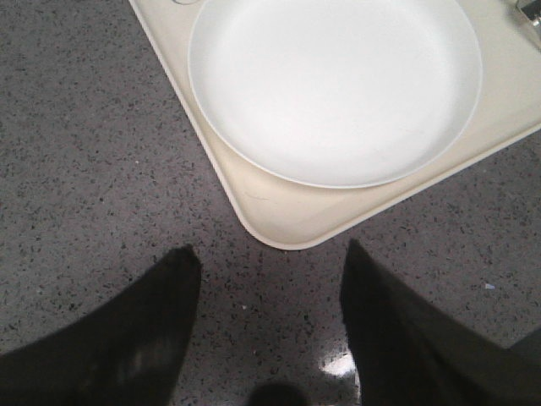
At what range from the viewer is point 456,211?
0.809ft

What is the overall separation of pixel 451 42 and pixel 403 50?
0.03 m

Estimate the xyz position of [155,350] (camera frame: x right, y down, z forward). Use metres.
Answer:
(-0.024, 0.034, 0.086)

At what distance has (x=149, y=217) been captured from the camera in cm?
24.6

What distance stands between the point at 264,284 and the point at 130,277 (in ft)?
0.25

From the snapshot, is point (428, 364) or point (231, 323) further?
point (231, 323)

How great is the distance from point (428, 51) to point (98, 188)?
234mm

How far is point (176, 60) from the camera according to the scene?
11.17 inches

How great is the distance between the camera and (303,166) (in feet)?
0.83

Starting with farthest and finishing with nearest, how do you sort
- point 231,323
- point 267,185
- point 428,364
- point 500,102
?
point 500,102
point 267,185
point 231,323
point 428,364

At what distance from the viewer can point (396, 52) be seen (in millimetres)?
286

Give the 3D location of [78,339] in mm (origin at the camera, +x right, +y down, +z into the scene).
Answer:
(-33, 26, 71)

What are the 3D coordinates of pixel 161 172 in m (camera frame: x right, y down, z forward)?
(-0.068, -0.007, 0.257)

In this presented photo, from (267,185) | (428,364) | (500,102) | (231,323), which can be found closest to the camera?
(428,364)

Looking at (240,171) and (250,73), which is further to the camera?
(250,73)

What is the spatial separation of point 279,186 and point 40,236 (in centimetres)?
14.2

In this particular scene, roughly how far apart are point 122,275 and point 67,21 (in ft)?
0.63

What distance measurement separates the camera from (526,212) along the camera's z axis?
9.69 inches

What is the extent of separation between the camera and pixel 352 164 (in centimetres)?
25.5

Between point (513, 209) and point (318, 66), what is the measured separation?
15.0 centimetres

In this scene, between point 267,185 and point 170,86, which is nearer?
point 267,185

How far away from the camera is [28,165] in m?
0.26

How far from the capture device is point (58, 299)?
0.753 feet
